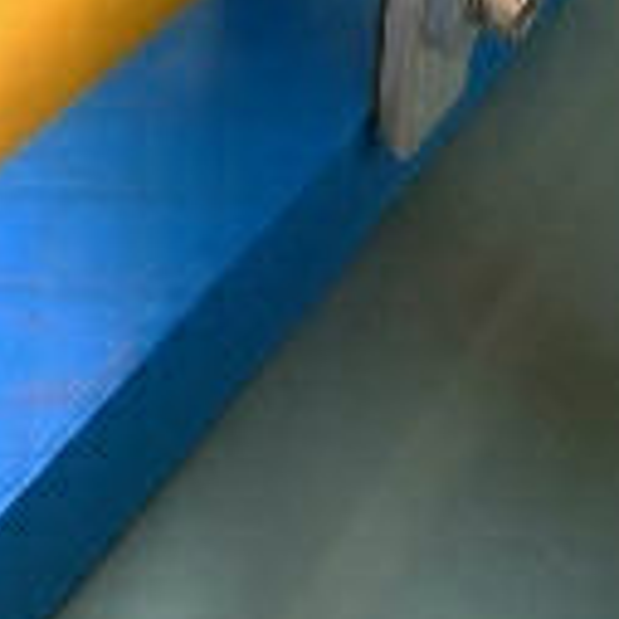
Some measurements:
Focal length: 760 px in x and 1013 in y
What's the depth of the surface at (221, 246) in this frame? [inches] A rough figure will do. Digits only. 5
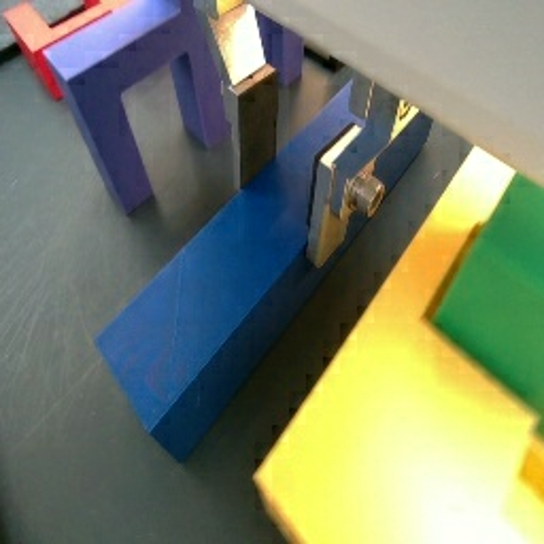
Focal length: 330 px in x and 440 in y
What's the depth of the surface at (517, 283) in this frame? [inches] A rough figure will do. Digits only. 3
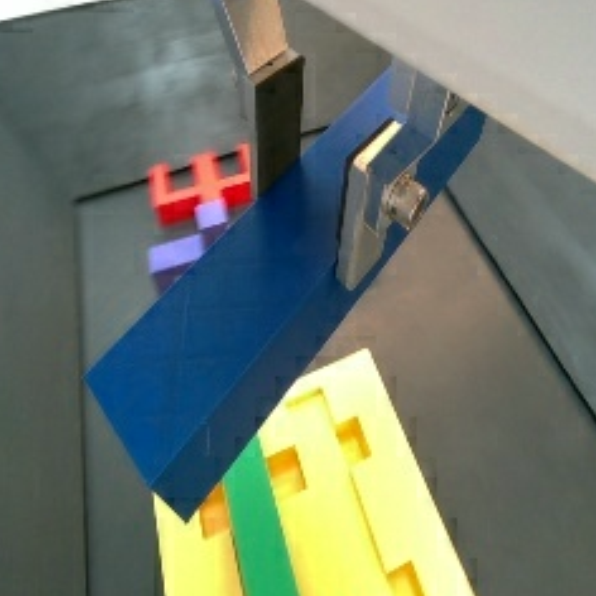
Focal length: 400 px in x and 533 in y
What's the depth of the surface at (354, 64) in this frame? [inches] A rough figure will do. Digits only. 27
